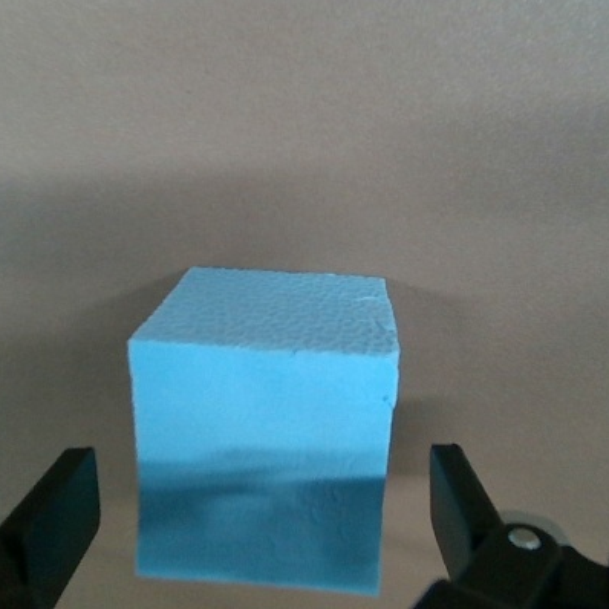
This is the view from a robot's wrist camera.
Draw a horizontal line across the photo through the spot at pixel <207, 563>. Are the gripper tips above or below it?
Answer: Above.
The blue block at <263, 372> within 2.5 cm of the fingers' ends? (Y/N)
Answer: N.
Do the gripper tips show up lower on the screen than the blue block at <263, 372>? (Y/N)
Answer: Y.
